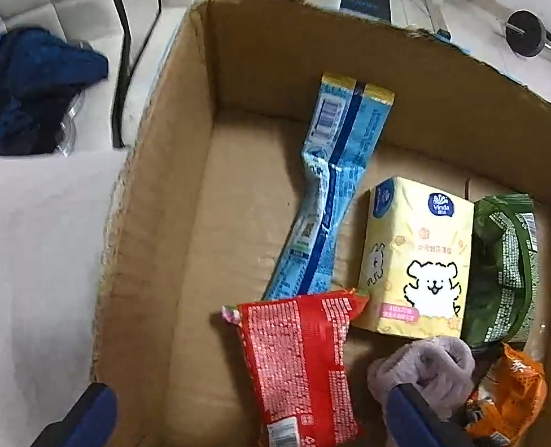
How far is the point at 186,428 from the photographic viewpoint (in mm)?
187

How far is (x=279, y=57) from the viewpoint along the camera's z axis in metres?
0.18

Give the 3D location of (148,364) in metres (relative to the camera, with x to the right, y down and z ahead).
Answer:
(-0.062, 0.068, 0.151)

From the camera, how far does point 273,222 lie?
0.742 feet

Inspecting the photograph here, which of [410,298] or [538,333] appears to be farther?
[538,333]

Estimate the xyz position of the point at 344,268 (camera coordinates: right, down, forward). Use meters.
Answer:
(0.046, 0.029, 0.226)

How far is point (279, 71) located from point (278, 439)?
8.37 inches

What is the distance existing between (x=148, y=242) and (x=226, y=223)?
8.4 centimetres

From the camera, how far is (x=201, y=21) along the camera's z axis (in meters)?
0.15

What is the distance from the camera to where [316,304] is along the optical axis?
184 millimetres

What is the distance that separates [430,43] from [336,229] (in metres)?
0.12

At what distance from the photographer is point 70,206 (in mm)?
223

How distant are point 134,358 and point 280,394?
0.274ft

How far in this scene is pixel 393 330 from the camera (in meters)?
0.18

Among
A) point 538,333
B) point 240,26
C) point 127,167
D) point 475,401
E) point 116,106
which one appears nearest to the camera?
point 127,167

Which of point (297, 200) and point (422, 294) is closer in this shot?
point (422, 294)

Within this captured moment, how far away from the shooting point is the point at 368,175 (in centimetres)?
24.3

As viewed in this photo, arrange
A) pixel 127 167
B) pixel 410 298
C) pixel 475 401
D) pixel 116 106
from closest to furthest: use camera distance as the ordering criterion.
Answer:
pixel 127 167 → pixel 410 298 → pixel 475 401 → pixel 116 106

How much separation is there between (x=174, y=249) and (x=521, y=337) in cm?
24.6

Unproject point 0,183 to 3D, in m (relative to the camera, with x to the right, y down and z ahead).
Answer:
(-0.222, -0.045, 0.219)

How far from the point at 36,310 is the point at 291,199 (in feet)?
0.65

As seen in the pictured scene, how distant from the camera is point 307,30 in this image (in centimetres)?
15.7

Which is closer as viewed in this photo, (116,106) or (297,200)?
(297,200)
